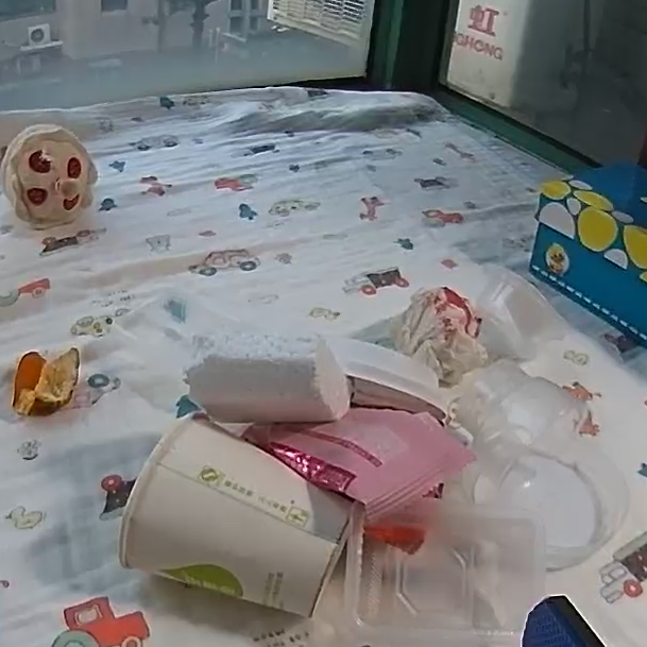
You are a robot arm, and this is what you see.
Operator: Sliding the white paper cup toward the plush toy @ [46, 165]? Push it left or right, as the camera sees it?
Robot: Left
Operator: Suppose the robot is aiming for the white paper cup but is positioned above the plush toy by mistake. To fix this, should it move left or right?
Robot: Right
Operator: Rebuilding this photo as paper cutout layers, should the white paper cup be placed in front of the plush toy?
Robot: Yes
Operator: A scanner reads this picture one horizontal line at a time, beginning with the top line. Which of the white paper cup or the plush toy does it reach first?
Robot: The plush toy
